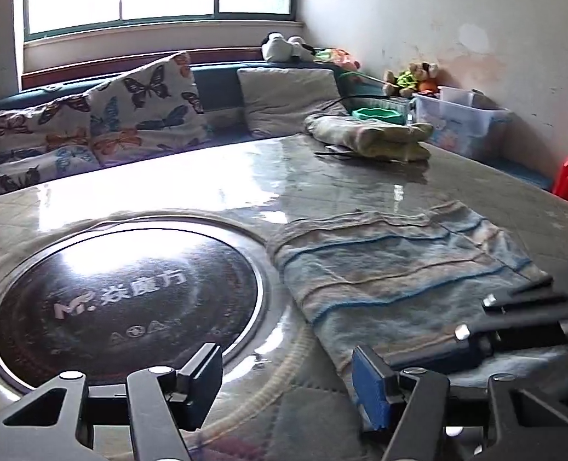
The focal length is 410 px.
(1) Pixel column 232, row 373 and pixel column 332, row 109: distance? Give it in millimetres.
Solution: 2139 mm
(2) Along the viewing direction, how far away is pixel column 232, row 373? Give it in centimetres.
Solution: 23.8 cm
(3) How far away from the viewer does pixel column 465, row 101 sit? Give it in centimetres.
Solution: 174.7 cm
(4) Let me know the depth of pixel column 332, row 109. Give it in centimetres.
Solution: 221.2 cm
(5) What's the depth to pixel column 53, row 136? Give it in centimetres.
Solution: 161.1 cm
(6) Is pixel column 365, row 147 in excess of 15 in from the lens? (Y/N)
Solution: Y
